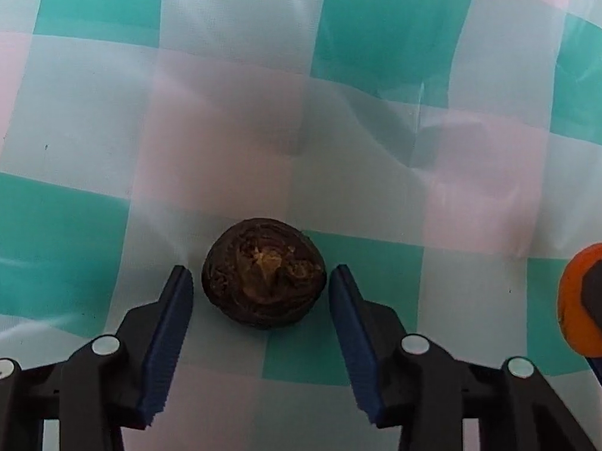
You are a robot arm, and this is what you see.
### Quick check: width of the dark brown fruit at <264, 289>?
37 mm, roughly.

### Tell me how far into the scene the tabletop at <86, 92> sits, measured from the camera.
122 mm from the camera.

